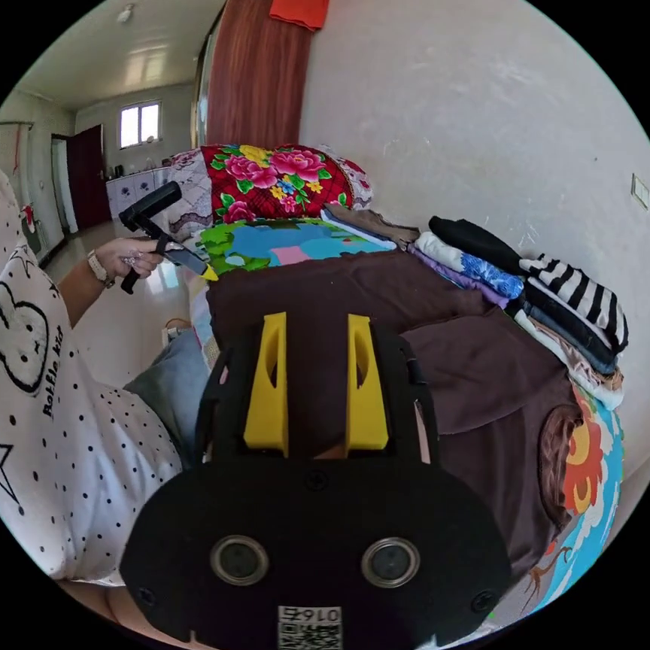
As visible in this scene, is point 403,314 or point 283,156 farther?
point 283,156

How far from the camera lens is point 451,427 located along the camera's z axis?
0.903 ft

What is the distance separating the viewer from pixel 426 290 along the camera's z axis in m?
0.65

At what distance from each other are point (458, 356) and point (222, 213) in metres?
1.05

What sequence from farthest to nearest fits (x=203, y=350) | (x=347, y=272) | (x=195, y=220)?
(x=195, y=220)
(x=347, y=272)
(x=203, y=350)

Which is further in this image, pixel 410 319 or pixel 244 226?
pixel 244 226

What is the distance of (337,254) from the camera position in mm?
781

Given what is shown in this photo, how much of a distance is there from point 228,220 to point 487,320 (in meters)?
1.11

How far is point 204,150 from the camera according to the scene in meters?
0.91

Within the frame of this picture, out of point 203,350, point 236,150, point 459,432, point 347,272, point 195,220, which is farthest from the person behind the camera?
point 236,150

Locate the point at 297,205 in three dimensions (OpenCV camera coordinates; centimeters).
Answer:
(-14.8, -65.9, 104.4)

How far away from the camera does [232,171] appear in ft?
2.90

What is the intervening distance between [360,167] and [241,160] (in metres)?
0.93

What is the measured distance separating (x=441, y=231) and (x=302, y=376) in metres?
0.87

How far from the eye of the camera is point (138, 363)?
3.544 feet

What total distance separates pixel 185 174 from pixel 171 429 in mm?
1209

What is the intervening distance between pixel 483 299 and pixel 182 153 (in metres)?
1.83

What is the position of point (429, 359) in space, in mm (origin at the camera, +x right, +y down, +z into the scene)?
(202, 66, 379)

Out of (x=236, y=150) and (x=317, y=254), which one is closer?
(x=317, y=254)

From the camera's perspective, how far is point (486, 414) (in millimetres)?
288

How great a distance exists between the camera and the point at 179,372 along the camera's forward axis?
501 mm

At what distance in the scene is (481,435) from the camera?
0.877 ft

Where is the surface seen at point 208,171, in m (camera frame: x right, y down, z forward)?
(-0.609, -0.807, 0.836)
